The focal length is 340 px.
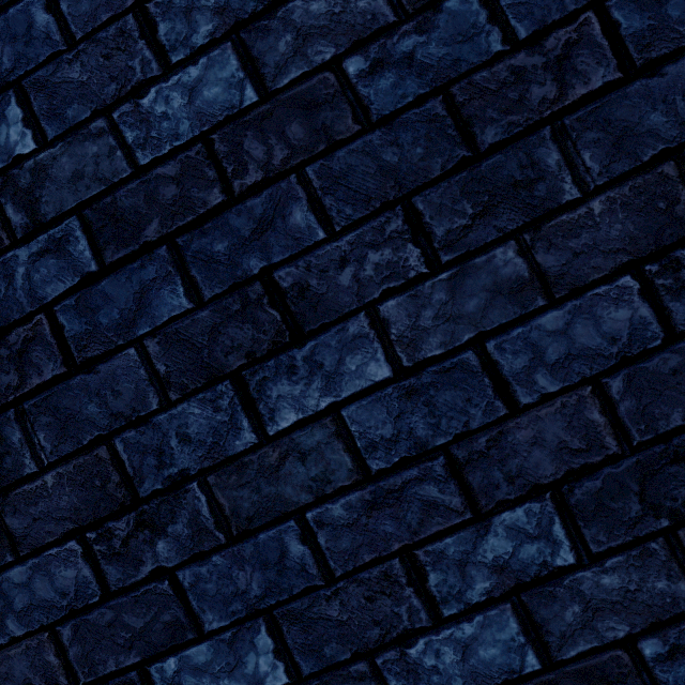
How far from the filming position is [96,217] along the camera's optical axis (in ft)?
2.88

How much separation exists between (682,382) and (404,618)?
0.83 meters

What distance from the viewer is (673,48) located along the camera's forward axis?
0.75m

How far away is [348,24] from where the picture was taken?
2.68ft

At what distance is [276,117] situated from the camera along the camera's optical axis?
0.83 meters

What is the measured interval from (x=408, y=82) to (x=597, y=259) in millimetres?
597

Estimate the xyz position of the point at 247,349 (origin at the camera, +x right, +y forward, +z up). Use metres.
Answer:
(-0.23, 0.85, -0.02)

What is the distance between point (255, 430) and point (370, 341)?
1.18 ft

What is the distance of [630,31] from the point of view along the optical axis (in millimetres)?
759

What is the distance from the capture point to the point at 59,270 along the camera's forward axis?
89 cm

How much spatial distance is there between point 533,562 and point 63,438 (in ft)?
3.94

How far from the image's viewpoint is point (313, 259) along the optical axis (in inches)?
32.6

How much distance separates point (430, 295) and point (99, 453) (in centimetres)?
93

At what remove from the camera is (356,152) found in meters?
0.82

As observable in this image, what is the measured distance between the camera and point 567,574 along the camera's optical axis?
0.78 metres

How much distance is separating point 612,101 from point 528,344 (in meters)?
0.57

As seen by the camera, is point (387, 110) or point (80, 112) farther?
point (80, 112)

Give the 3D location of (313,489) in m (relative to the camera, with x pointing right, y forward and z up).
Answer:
(-0.07, 0.83, -0.36)

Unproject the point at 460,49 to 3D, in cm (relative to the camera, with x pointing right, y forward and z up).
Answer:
(27, 79, 68)

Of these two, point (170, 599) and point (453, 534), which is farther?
point (170, 599)

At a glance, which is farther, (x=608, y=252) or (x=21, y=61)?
(x=21, y=61)
